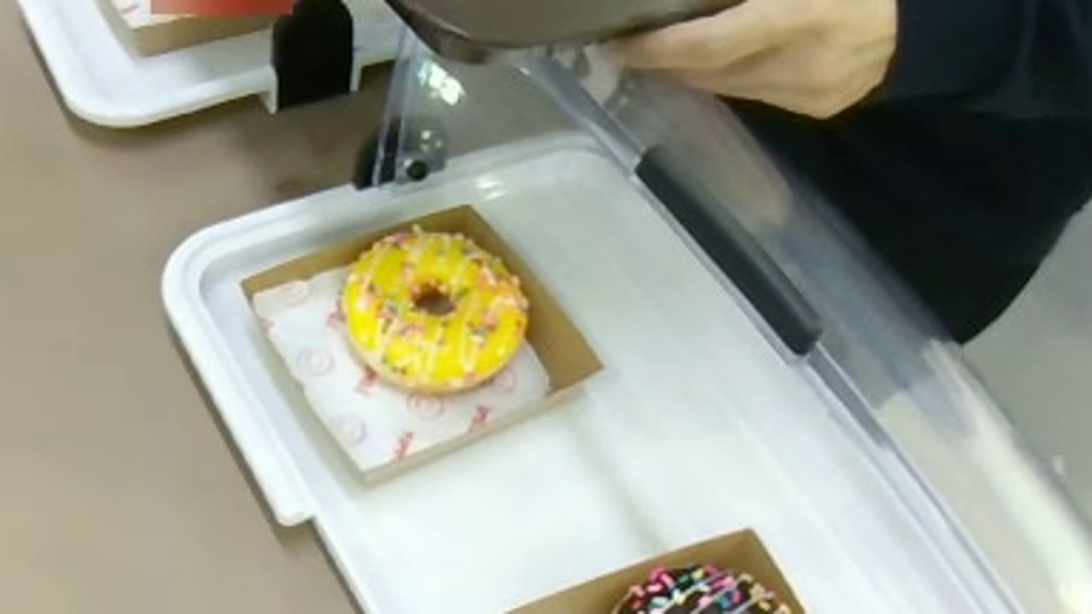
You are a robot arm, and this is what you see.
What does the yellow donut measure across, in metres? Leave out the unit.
0.094
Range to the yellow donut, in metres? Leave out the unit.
0.519
